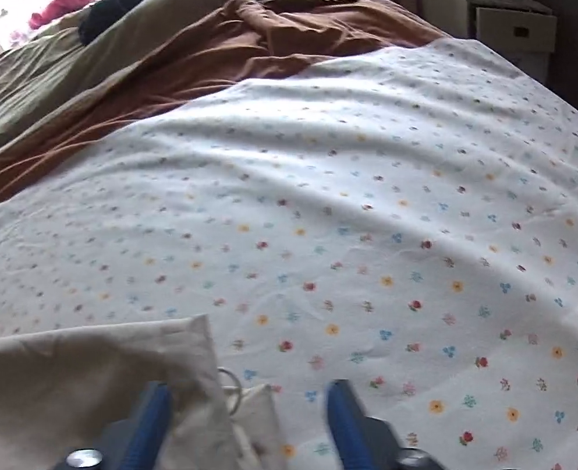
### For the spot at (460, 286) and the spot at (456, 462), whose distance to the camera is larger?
It would be the spot at (460, 286).

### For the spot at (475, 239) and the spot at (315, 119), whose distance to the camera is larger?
It would be the spot at (315, 119).

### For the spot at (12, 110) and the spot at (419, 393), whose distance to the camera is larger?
It would be the spot at (12, 110).

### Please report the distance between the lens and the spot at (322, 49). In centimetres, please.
That's 45.3 cm.

